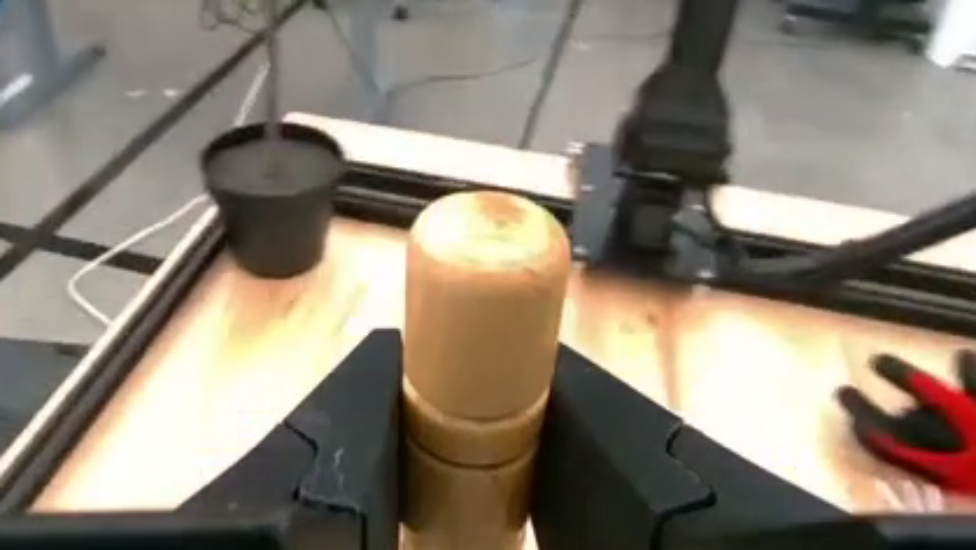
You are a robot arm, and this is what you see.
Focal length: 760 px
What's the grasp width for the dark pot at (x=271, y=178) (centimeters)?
Close to 9 cm.
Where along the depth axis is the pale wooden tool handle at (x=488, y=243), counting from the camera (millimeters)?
The depth is 74 mm.
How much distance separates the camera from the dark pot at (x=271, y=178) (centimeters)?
63 cm from the camera.
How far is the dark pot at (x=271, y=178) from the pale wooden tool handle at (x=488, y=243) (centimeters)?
Straight line: 57 cm.
